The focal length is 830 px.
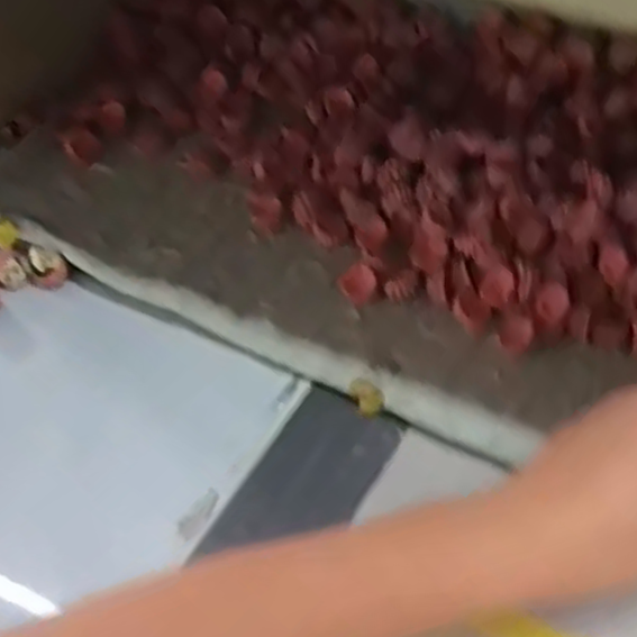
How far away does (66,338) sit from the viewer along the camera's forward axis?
18.27 inches

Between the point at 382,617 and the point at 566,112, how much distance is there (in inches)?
13.47

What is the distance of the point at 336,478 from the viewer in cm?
38.5

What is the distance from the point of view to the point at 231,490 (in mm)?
388

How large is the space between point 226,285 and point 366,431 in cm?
12.0

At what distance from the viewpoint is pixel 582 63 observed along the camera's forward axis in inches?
20.77

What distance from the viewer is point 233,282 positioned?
0.470 m

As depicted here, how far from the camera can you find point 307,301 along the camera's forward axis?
1.473 feet

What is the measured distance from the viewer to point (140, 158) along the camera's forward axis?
548 mm

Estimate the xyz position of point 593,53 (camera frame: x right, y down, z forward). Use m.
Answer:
(0.174, -0.165, 0.531)

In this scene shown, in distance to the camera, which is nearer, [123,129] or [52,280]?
[52,280]

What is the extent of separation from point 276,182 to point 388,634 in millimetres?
306

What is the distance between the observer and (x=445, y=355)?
41.1 cm

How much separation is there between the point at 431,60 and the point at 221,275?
21.8cm

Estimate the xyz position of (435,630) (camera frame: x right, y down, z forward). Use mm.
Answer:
(39, 107, 270)

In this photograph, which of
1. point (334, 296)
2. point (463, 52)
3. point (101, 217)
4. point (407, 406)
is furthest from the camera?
point (463, 52)

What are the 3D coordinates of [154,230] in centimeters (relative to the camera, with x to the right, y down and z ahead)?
(-9.1, -4.7, 50.1)

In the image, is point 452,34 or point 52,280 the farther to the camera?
point 452,34

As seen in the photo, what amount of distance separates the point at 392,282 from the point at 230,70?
212mm

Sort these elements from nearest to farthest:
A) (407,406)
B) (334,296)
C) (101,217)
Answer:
(407,406) < (334,296) < (101,217)

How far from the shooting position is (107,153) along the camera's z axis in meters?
0.547

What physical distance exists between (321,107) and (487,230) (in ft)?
0.529
